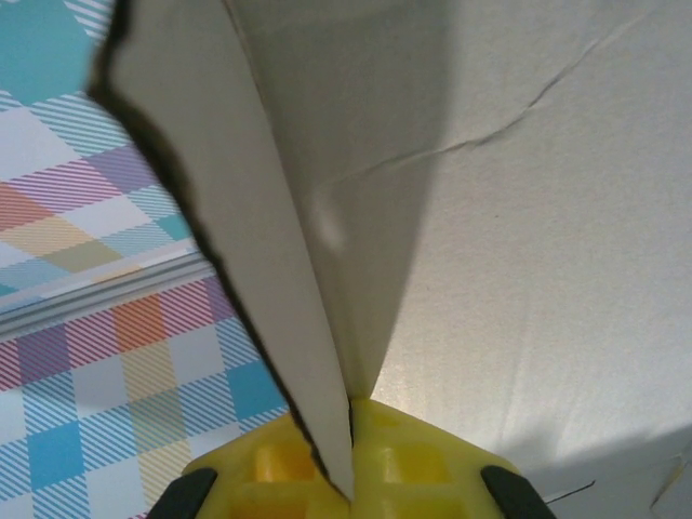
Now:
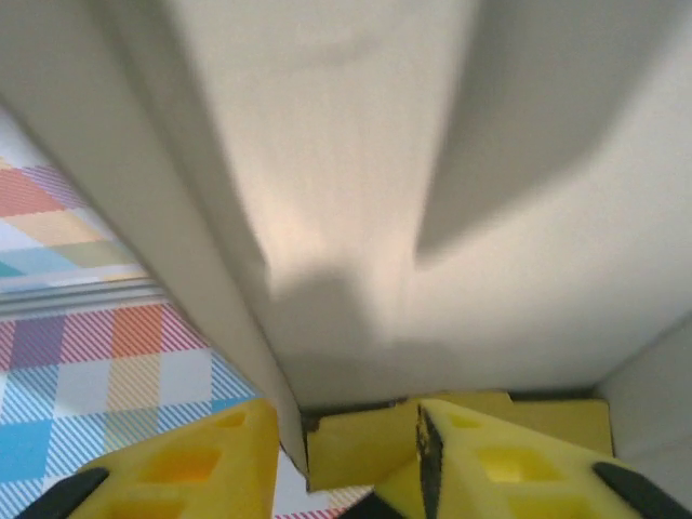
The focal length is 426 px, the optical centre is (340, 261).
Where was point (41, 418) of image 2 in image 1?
[67, 422]
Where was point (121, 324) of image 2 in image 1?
[122, 320]
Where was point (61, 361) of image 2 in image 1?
[71, 366]
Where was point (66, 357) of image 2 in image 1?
[75, 361]
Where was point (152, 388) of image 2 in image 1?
[167, 372]
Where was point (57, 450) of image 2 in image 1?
[91, 446]
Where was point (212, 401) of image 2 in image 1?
[226, 371]
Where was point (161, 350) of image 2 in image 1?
[167, 336]
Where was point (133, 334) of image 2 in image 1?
[136, 327]
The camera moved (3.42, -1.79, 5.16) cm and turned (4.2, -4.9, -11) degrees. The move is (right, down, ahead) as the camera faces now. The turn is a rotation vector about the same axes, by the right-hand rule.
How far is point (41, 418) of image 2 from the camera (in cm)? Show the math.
Match in image 1: (67, 422)
Lens distortion: small
With the camera's turn undone = (67, 422) rotated by (-4.2, 4.9, 11) degrees = (82, 398)
Shift in x = 82 - 41 = 41 px
Pixels from centre = 82 - 340 = -258 px
Depth = (focal length * move right - pixels from centre * move ahead) / shift = (426 * 3.42 - (-258) * 5.16) / 41 = (1456.92 - (-1331.28)) / 41 = 2788.2 / 41 = 68.0 cm
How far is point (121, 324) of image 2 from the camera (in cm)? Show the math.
Match in image 1: (122, 320)
Lens distortion: small
With the camera's turn undone = (122, 320) rotated by (-4.2, 4.9, 11) degrees = (154, 311)
Shift in x = 154 - 121 = 33 px
Pixels from centre = 154 - 340 = -186 px
Depth = (focal length * move right - pixels from centre * move ahead) / shift = (426 * 3.42 - (-186) * 5.16) / 33 = (1456.92 - (-959.76)) / 33 = 2416.68 / 33 = 73.2 cm
